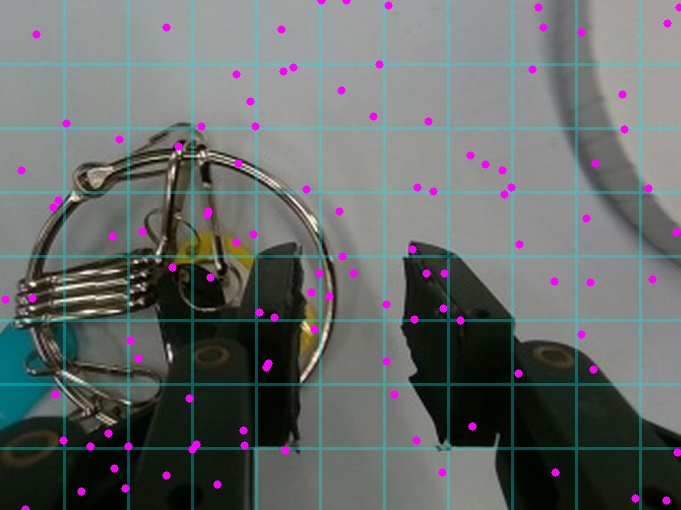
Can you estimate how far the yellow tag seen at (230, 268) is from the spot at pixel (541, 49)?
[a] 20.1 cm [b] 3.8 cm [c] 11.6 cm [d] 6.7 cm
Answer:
c
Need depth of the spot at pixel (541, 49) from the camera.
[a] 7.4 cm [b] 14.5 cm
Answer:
b
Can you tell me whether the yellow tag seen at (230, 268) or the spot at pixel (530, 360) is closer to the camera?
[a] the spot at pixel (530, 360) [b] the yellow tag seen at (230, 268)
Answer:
a
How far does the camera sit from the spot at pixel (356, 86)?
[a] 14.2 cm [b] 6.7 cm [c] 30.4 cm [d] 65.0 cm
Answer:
a
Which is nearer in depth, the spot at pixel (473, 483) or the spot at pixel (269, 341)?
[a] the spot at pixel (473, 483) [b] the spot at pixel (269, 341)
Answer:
b
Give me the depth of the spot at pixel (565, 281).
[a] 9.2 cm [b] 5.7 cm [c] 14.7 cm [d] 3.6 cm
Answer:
c
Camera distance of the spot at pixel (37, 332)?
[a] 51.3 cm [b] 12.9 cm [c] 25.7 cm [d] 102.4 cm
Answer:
b
